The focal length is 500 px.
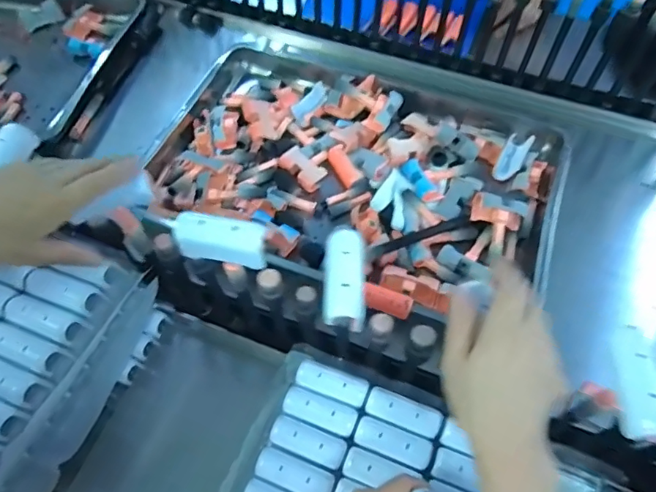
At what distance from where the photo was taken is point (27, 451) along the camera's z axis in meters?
0.47

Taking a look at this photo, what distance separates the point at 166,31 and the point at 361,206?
1.949 feet

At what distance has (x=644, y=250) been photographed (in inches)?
44.17

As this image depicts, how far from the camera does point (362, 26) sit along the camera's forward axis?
93.1 centimetres

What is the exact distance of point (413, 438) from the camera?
0.50 metres

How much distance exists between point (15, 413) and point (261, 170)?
1.522 ft

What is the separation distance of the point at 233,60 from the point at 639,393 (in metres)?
0.78

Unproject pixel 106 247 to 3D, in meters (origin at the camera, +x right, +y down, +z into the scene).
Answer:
(-0.235, 0.001, 0.534)

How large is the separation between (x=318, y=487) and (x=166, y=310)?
27.7 cm

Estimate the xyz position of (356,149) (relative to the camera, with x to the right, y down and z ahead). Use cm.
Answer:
(4.3, -14.6, 76.2)

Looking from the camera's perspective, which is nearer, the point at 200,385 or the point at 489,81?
the point at 200,385

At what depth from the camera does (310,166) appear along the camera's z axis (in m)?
0.77

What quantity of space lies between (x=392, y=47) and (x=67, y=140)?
1.930 ft

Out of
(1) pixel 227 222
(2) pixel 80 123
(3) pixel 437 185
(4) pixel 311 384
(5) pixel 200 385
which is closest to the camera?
(1) pixel 227 222

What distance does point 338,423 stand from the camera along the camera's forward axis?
51.1cm

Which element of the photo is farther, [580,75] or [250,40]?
[250,40]

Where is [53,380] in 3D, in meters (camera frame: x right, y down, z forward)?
(-0.255, 0.125, 0.468)

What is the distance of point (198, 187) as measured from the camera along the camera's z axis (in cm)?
72.3

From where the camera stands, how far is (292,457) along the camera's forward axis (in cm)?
49.0

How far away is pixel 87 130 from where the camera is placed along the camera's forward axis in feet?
2.77

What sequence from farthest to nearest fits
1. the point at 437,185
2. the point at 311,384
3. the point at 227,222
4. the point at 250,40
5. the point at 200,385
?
the point at 250,40
the point at 437,185
the point at 200,385
the point at 311,384
the point at 227,222

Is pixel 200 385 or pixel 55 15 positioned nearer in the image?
pixel 200 385

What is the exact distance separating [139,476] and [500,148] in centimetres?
69.9
